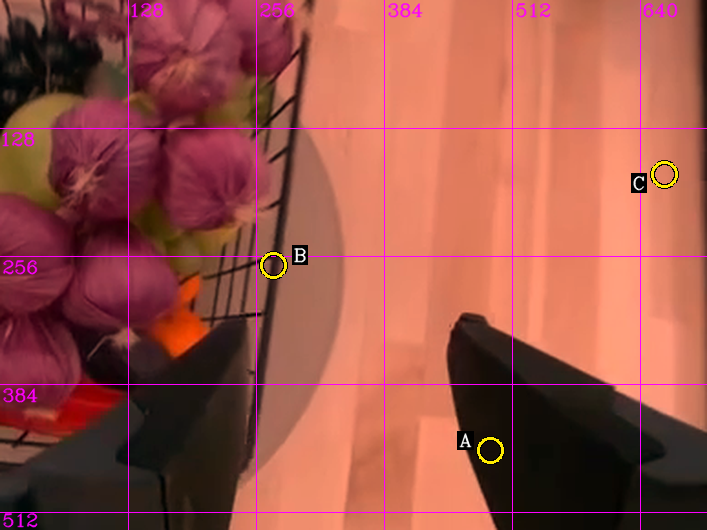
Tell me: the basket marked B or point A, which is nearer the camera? point A
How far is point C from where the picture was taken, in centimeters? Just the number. 53.0
